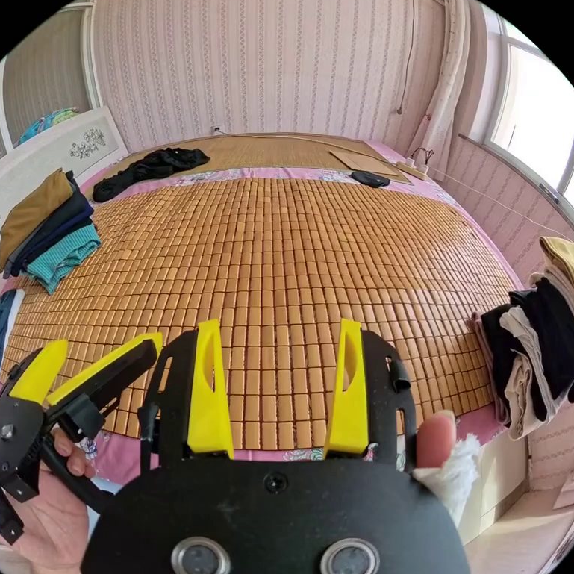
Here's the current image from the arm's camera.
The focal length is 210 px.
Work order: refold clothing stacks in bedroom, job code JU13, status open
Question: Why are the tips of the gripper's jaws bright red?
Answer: They're yellow, not red.

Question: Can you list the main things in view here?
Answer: Gripper jaws, a hand, a bed with a tiled mat, folded clothes, a headboard, patterned wallpaper, a curtain and a window.

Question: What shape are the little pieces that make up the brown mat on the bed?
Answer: They are small rectangles laid out in rows.

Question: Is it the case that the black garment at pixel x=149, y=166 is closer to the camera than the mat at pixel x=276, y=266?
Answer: no

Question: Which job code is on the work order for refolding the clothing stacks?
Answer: JU13

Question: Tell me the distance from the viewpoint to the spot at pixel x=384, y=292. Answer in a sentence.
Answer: The photo places the spot at pixel x=384, y=292 at a depth of 417 mm.

